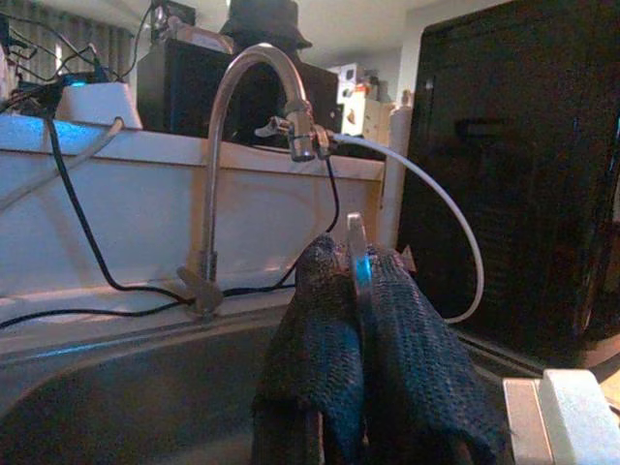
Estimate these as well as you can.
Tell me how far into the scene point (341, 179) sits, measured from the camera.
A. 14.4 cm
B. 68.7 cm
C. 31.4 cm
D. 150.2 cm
B

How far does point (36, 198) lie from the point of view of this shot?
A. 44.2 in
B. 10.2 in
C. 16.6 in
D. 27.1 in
C

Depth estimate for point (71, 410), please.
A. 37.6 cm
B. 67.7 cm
A

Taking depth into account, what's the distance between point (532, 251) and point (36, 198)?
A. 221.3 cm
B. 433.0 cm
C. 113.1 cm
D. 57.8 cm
D

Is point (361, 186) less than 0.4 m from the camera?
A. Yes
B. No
B

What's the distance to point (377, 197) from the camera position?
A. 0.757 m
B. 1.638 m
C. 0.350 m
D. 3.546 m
A

